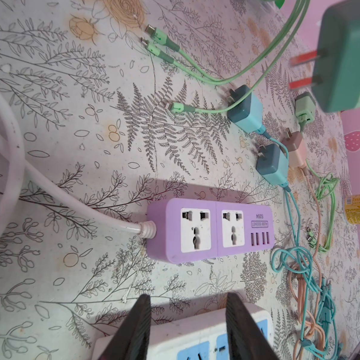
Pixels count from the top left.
Q1. how far to the white power strip located at (191, 330) from the fingertips
Report lengths in inches.
A1. 3.5in.

